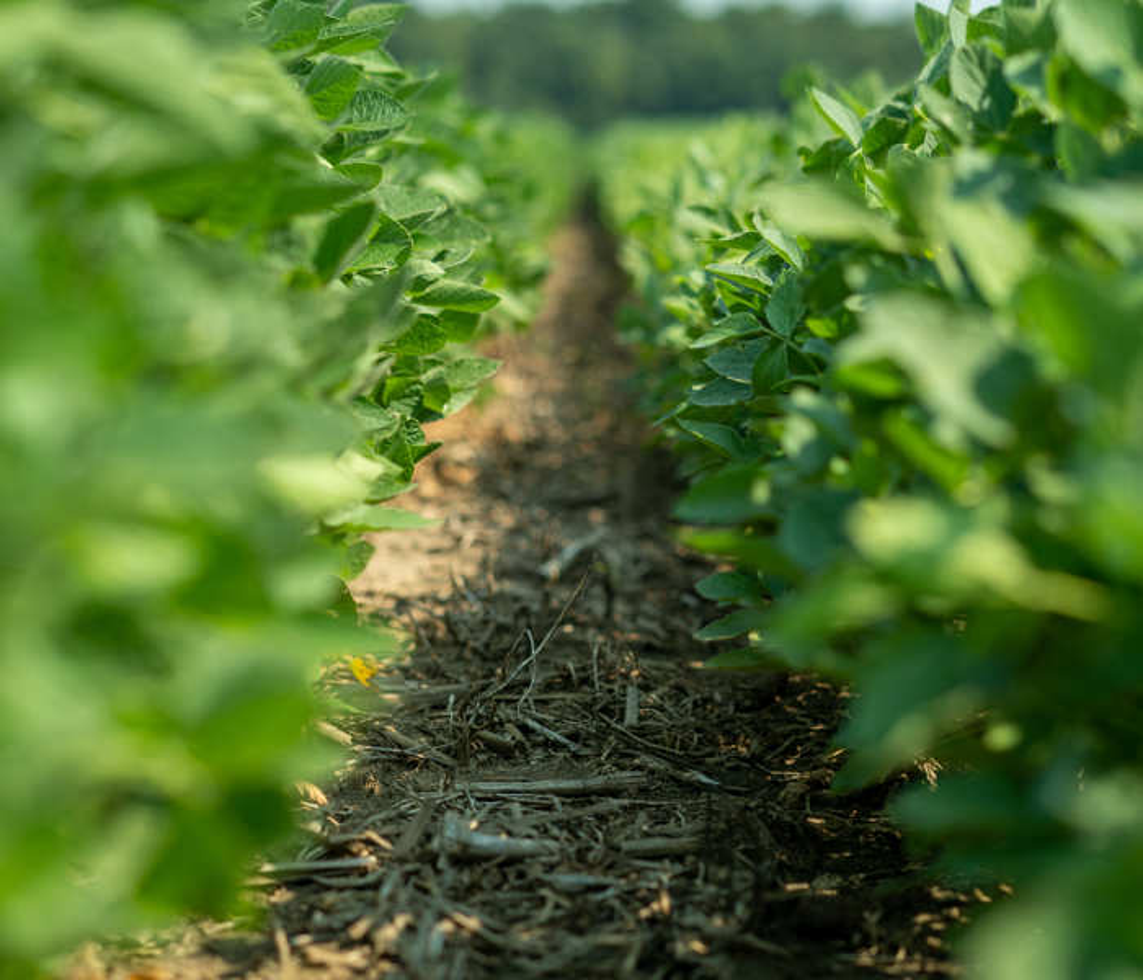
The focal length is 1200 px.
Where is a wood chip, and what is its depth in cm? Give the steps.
Pixel: (564, 786)
Endpoints: (466, 789), (649, 781)
Apparent span = √((649 − 466)² + (789 − 781)²) = 183 px
Actual span ≈ 13.3 cm
Distance from the camera = focal length × actual span ÷ apparent span = 1200 × 13.3 ÷ 183 = 87.2 cm
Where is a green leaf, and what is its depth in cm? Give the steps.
Pixel: (934, 356)
Endpoints: (869, 304), (1014, 433)
Apparent span = √((1014 − 869)² + (433 − 304)²) = 194 px
Actual span ≈ 9.2 cm
Distance from the camera = focal length × actual span ÷ apparent span = 1200 × 9.2 ÷ 194 = 56.9 cm
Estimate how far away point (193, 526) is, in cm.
53.9
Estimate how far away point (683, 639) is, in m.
1.155
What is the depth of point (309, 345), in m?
0.634
